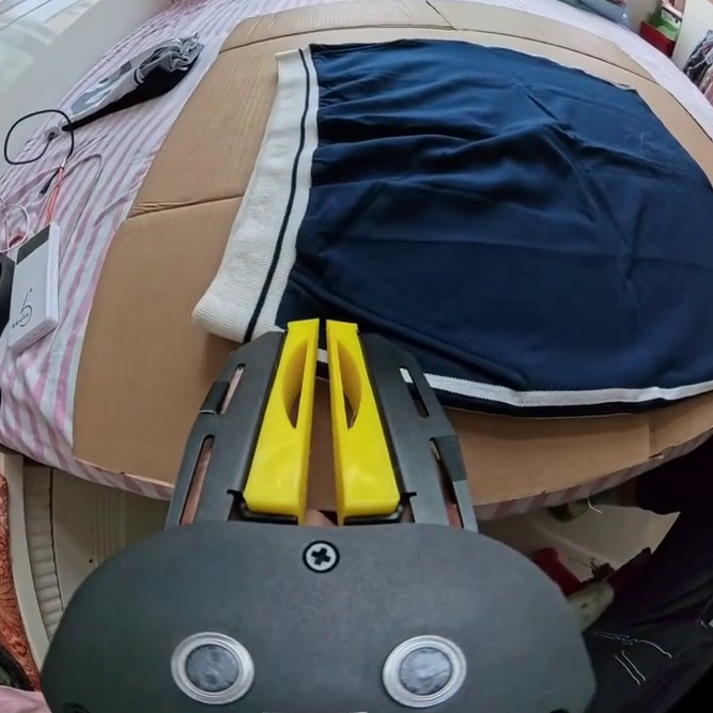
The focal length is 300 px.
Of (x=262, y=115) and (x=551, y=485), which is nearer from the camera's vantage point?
(x=551, y=485)

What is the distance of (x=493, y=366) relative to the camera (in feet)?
1.00

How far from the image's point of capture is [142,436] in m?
0.31

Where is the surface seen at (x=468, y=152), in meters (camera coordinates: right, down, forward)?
(0.177, -0.292, 0.367)

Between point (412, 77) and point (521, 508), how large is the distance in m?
0.77

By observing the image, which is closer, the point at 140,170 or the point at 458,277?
the point at 458,277

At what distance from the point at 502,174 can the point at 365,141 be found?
8.21 inches

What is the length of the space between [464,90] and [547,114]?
0.576 feet

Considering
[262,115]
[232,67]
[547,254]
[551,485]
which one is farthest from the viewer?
[232,67]

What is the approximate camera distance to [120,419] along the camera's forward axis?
1.022 feet

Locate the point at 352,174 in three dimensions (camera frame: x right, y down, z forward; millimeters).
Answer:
(0, -243, 360)

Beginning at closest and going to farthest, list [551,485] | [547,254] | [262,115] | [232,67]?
[551,485] → [547,254] → [262,115] → [232,67]

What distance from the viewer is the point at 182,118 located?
480 millimetres

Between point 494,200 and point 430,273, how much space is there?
154 millimetres

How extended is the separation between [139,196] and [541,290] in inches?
26.29

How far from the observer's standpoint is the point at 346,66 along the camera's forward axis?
0.47 m

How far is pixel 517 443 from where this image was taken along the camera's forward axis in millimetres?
303

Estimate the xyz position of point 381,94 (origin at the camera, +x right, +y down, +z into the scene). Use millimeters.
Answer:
(65, -483, 431)

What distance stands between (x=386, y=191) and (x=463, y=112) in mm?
273

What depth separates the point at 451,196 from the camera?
13.87 inches

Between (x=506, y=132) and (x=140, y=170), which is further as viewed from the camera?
(x=140, y=170)

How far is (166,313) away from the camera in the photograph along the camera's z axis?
34.3 centimetres

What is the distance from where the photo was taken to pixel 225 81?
0.52 meters
